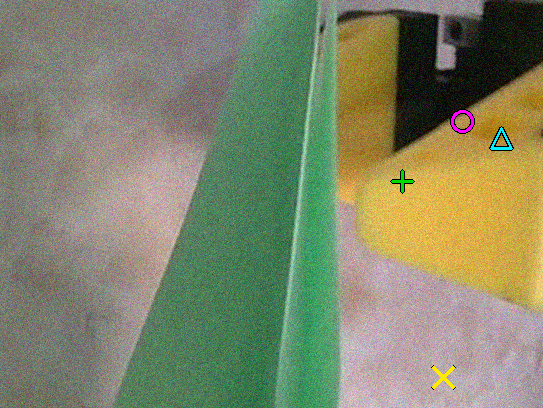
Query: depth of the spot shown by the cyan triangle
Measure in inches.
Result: 5.1 inches
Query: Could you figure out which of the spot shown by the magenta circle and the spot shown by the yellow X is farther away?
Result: The spot shown by the yellow X
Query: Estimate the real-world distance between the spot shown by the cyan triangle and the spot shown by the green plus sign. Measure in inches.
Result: 0.8 inches
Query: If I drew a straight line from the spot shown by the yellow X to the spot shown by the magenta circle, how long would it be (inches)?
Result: 8.9 inches
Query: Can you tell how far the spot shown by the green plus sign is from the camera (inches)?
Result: 4.9 inches
